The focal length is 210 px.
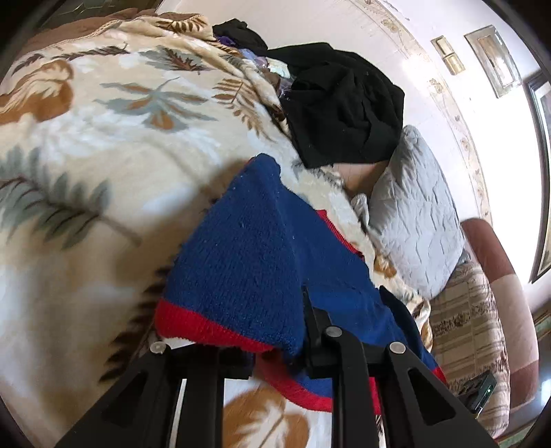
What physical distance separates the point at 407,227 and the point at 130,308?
1.849 ft

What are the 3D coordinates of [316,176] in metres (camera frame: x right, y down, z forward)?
(0.088, -0.127, 0.427)

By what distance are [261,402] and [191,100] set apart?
35.7 centimetres

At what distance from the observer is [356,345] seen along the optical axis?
69 millimetres

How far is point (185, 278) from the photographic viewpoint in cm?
7.4

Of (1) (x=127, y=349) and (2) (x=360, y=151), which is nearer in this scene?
(1) (x=127, y=349)

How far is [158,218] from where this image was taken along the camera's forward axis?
0.14 metres

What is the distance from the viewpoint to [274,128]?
1.260 ft

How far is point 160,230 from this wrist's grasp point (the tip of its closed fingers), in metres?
0.10

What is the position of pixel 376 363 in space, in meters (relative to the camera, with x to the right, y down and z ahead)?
(0.040, 0.049, 0.065)

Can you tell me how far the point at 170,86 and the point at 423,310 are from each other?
34.75 inches

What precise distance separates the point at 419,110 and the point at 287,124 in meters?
0.66

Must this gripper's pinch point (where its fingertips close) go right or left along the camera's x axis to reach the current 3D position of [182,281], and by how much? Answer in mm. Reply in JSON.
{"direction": "left", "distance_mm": 35}

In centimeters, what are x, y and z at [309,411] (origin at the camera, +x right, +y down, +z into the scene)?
(3.6, 18.3, 16.2)

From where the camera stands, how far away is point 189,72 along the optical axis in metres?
0.26

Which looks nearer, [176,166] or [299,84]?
[176,166]

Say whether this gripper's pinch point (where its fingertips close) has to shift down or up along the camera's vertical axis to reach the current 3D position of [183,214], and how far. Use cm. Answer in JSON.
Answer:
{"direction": "up", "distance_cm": 5.4}

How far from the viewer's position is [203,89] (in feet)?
0.85

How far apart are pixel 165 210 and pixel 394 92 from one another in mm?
764

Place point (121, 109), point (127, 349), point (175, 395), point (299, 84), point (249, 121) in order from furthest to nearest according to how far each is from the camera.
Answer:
point (299, 84), point (249, 121), point (121, 109), point (127, 349), point (175, 395)

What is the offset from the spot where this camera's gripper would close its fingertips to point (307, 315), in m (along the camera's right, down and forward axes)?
(0.016, 0.002, -0.036)

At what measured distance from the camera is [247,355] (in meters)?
0.07

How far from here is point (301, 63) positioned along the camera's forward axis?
487 millimetres

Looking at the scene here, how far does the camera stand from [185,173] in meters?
0.18

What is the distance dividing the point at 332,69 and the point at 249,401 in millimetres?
704

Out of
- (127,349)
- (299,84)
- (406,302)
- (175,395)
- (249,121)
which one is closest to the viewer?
(175,395)
